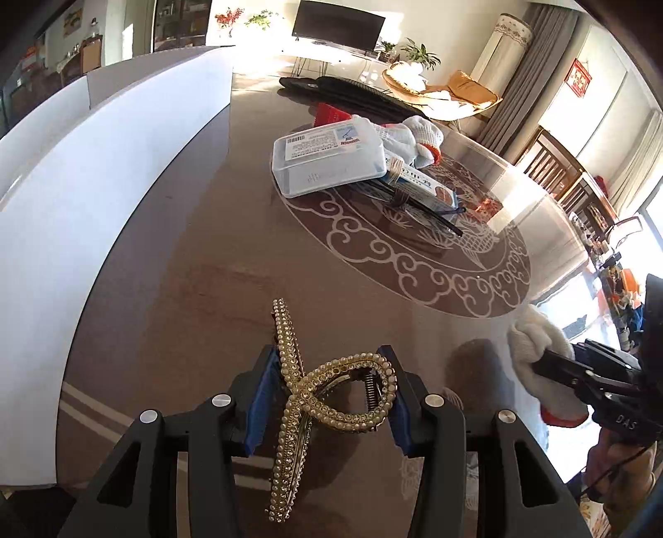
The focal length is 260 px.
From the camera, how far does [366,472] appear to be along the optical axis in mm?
116

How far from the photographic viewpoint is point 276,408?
124 millimetres

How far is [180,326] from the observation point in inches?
5.26

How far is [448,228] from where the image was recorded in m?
0.241

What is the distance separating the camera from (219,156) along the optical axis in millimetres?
219

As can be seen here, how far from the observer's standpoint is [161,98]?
0.135m

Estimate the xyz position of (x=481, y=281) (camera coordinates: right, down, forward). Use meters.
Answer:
(0.154, -0.006, 0.217)

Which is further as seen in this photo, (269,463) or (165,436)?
(269,463)

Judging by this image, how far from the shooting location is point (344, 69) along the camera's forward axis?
1860 mm

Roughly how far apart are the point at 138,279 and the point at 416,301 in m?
0.201

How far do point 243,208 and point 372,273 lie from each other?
0.114 meters

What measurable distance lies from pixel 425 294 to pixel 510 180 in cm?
48.7

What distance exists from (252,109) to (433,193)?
277 millimetres

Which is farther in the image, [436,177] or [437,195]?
[436,177]

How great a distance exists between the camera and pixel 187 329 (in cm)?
13.4

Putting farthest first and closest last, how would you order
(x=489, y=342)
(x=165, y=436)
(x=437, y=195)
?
(x=437, y=195) > (x=489, y=342) > (x=165, y=436)

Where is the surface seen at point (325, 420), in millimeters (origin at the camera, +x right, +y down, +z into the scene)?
(0, 51, 88)
